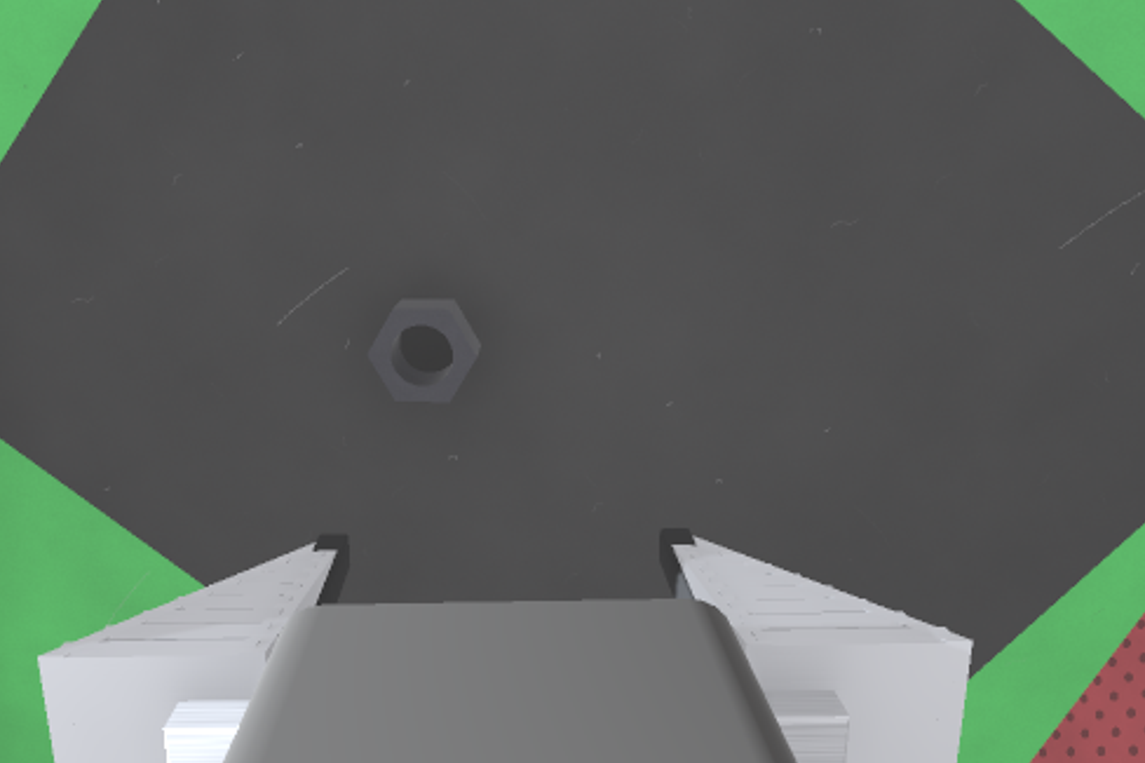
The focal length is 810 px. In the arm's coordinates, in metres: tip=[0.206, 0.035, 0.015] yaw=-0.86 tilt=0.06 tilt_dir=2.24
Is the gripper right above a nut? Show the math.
Nut: at (416, 379)
Where the gripper would land: (518, 418)
Offset right in the picture ≈ -0.028 m
Offset up in the picture ≈ 0.014 m
Picture right, in the arm's axes = (cos(yaw), sin(yaw)) = (cos(-0.86), sin(-0.86)) = (0.652, -0.758)
Picture up, in the arm's axes = (-sin(yaw), cos(yaw)) = (0.758, 0.652)
Move = offset right · picture right + offset up · picture up = -0.028 · (0.652, -0.758) + 0.014 · (0.758, 0.652) = (-0.008, 0.030) m
Target = tip + move = (0.206, 0.035) + (-0.008, 0.030) = (0.198, 0.065) m
Distance to move = √((-0.008)² + 0.030²) = 0.031 m
Lined up (within 0.02 m)? 0.031 ≥ 0.02, so no
